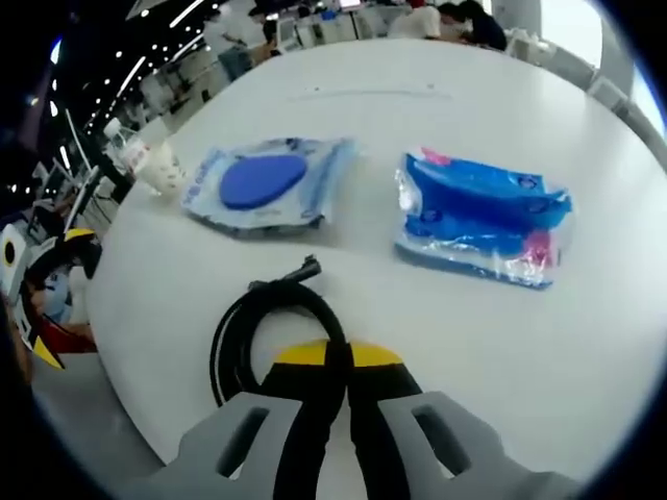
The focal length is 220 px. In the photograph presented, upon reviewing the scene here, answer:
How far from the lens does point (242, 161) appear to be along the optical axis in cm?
23.6

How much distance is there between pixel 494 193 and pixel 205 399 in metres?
0.262

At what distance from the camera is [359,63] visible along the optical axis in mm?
387

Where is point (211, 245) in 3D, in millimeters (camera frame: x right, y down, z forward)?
(-126, -1, 195)

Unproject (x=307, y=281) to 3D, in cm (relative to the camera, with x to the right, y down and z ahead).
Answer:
(-2.1, 2.5, 15.3)

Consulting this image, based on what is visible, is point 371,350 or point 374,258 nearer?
point 371,350

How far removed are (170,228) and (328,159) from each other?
0.227 metres

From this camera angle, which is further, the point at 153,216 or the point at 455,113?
the point at 153,216

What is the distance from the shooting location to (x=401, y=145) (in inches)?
7.92

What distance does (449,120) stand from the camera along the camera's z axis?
21.0 centimetres

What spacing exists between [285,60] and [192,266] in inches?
32.45

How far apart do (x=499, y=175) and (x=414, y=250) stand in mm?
111

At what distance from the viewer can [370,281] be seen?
14.3 centimetres

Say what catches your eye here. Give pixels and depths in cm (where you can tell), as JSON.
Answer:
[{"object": "round white table", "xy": [583, 345]}, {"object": "coiled black cable", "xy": [260, 323]}, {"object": "blue disc", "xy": [260, 183], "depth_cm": 20.4}]

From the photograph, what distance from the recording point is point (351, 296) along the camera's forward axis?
0.463 feet

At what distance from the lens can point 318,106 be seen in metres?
0.286

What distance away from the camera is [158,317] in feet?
0.555

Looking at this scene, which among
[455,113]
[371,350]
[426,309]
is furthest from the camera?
[455,113]
